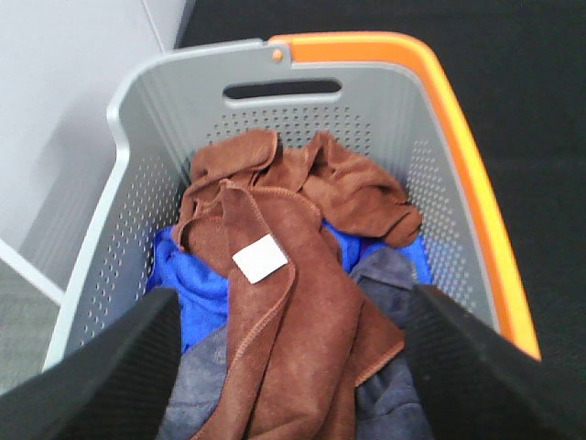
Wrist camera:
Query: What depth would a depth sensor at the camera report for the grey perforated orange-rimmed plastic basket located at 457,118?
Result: Around 31.4cm
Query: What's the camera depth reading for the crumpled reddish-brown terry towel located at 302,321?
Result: Around 32.9cm
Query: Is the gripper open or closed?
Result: It looks open
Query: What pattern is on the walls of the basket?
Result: Rows of small holes
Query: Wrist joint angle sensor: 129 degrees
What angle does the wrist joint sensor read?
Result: The wrist joint sensor reads 129 degrees.
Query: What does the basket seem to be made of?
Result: Plastic
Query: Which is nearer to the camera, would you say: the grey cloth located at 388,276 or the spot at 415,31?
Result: The grey cloth located at 388,276
